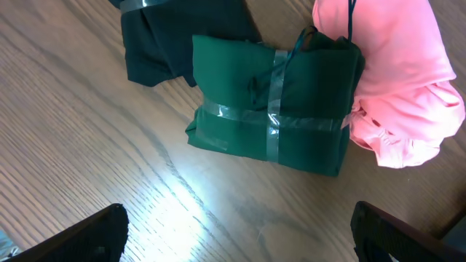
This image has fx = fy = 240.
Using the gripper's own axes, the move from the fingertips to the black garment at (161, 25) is 7.6 centimetres to the left, 6.3 centimetres up and 19.8 centimetres forward.
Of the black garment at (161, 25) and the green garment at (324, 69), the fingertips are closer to the green garment.
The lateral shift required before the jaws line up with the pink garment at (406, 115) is 17.3 centimetres to the right.
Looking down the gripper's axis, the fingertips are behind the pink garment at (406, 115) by 14.8 centimetres.
